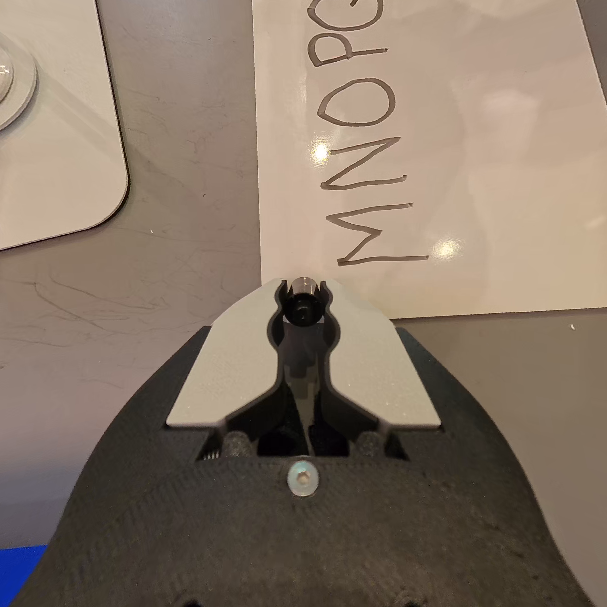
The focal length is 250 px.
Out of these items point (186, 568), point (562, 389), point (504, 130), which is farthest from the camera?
point (504, 130)

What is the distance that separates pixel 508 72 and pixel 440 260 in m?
0.142

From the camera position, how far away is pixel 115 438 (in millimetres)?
59

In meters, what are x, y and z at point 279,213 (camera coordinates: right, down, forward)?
(-0.015, -0.055, 0.155)

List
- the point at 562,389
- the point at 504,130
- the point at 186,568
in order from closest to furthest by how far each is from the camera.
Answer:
1. the point at 186,568
2. the point at 562,389
3. the point at 504,130

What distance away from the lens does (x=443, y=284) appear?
14.8cm

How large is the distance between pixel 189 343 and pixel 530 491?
0.306 feet

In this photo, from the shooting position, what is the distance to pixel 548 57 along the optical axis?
0.567 ft

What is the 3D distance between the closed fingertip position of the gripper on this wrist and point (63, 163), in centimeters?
16.7

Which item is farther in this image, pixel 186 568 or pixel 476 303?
pixel 476 303

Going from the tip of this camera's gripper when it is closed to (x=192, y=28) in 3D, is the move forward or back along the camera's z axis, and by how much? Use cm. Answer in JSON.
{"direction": "forward", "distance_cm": 3.4}

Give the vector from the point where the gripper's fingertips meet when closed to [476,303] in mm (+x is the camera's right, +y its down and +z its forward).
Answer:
(99, 11, 3)

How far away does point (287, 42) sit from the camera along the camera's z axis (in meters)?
0.175

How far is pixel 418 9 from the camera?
179 millimetres

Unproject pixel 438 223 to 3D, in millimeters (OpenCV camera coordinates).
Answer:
(81, -48, 154)

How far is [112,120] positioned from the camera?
162 mm

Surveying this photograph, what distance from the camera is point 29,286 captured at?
0.147m

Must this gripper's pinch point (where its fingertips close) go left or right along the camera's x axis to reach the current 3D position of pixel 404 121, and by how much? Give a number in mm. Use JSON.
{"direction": "right", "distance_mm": 65}

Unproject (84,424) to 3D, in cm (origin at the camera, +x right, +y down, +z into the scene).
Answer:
(-11.6, 6.4, 13.5)

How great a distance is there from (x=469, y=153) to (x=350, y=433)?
0.183m

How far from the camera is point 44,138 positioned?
0.523ft

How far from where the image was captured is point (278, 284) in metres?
0.119

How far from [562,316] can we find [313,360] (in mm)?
144

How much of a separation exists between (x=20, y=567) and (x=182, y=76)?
28.5cm

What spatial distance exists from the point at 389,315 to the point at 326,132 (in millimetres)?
123

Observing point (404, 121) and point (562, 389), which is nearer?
point (562, 389)

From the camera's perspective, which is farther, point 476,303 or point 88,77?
point 88,77
